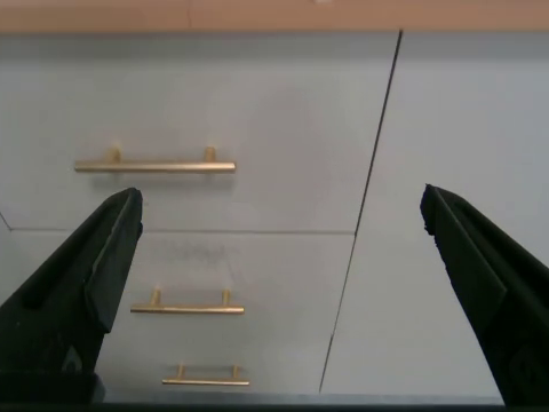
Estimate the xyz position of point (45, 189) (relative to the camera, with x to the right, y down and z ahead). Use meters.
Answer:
(-0.245, -0.018, 0.389)

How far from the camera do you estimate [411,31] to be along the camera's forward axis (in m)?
0.296

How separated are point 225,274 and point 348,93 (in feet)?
0.925

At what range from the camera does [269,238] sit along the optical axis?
45.6cm

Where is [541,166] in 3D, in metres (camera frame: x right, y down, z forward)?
(0.271, -0.040, 0.394)

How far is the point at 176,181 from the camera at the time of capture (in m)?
0.390

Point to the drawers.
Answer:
(237, 115)

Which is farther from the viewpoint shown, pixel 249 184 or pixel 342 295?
pixel 342 295

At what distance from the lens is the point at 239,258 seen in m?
0.478

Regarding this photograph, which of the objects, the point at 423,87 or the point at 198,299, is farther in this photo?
the point at 198,299

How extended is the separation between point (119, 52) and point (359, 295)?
0.438m

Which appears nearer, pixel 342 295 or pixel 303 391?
pixel 342 295

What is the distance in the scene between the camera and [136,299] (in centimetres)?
52.7

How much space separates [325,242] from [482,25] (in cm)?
27.0

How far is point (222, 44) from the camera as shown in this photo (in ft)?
0.969

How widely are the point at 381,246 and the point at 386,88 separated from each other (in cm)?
21.4

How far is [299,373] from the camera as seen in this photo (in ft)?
2.396

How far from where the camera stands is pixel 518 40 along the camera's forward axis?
302 mm
